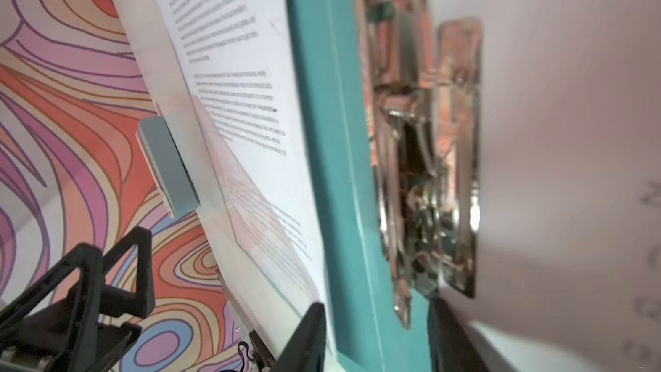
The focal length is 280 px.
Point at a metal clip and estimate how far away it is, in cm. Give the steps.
Pixel: (421, 101)
Endpoints: (370, 148), (477, 136)
Size in the image = √((477 − 370)² + (148 − 136)²) = 108 px
Actual size ≈ 2.9 cm
Distance from the camera = focal length × actual size ÷ size in the image = 280 × 2.9 ÷ 108 = 7.5 cm
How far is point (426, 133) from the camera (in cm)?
7.2
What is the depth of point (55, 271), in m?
0.198
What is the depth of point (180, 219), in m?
0.585
